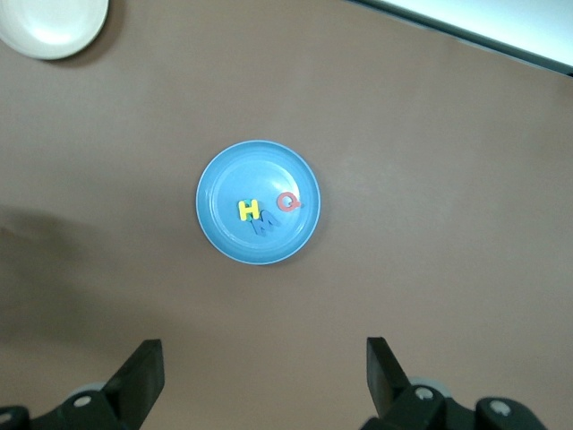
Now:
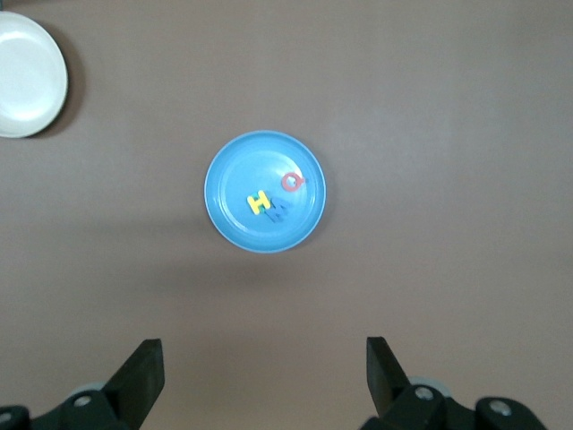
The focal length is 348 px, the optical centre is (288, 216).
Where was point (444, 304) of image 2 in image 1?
hidden
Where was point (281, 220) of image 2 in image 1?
[264, 235]
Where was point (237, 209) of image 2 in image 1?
[225, 209]
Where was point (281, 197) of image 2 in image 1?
[272, 213]
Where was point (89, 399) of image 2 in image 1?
on the gripper
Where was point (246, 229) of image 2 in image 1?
[227, 232]
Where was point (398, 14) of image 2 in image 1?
[442, 84]
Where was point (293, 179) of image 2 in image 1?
[289, 200]
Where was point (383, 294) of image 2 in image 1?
[335, 339]
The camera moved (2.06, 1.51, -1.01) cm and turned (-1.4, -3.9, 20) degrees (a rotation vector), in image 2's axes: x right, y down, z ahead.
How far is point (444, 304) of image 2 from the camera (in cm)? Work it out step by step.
Same point in image 1: hidden, so can't triangulate
Estimated depth ≈ 58.8 cm
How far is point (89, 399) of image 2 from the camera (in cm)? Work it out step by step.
Same point in image 1: it moves with the camera, so can't triangulate
Estimated depth ≈ 10.4 cm
